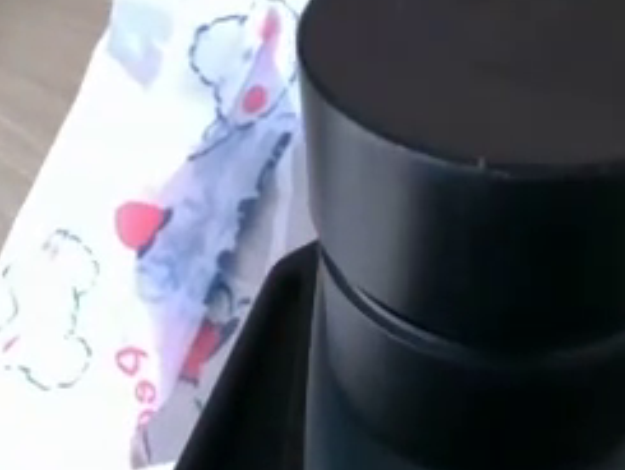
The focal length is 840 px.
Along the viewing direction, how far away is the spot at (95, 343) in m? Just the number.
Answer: 0.382
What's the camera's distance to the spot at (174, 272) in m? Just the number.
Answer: 0.411
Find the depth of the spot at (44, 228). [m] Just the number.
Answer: 0.390
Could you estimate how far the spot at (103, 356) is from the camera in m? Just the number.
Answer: 0.379
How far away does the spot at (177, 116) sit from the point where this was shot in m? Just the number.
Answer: 0.437
